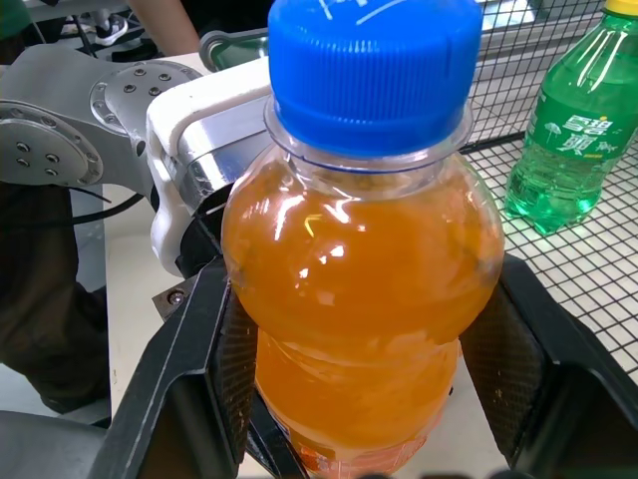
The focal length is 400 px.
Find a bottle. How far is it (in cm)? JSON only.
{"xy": [362, 234], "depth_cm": 6.1}
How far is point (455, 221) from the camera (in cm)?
6.2
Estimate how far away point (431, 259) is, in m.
0.06
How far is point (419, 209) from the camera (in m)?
0.06
